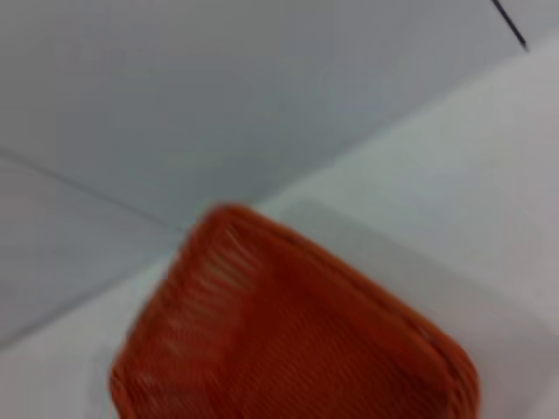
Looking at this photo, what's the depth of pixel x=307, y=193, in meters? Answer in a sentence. Pixel x=307, y=193 is at a depth of 0.557 meters.
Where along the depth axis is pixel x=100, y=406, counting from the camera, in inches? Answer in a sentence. The estimated depth of pixel x=100, y=406 from the camera is 24.7 inches.
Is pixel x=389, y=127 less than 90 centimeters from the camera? yes
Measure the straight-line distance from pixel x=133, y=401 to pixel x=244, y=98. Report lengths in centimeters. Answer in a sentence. distance from pixel x=133, y=401 to pixel x=244, y=98 is roughly 28.1 centimeters
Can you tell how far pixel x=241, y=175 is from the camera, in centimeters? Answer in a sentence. The depth of pixel x=241, y=175 is 55.5 centimeters.
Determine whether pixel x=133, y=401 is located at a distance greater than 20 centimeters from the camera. yes
